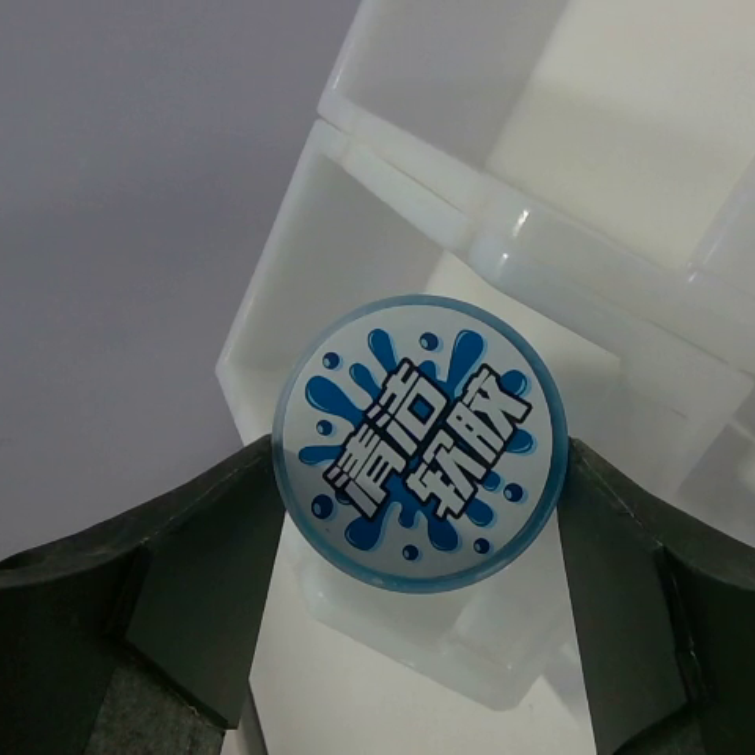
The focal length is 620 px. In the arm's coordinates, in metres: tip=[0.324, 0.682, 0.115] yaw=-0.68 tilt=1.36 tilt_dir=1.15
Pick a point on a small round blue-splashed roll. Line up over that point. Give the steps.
Small round blue-splashed roll: pixel (422, 425)
Where the gripper would land: (420, 452)
Gap right in the picture ≈ 0.020 m
Gap up in the picture ≈ -0.001 m
Picture right, in the arm's axes = (cos(yaw), sin(yaw)) = (cos(-0.68), sin(-0.68)) = (0.778, -0.629)
Picture up, in the arm's axes = (-sin(yaw), cos(yaw)) = (0.629, 0.778)
Move = gap right × picture right + gap up × picture up = 0.020 × (0.778, -0.629) + (-0.001) × (0.629, 0.778) = (0.015, -0.013) m
Goal = tip + move = (0.324, 0.682) + (0.015, -0.013) = (0.339, 0.669) m
Length of the move = √(0.015² + (-0.013)²) = 0.01985 m
Lined up to begin with (within 0.02 m)? 0.01985 < 0.02, so yes
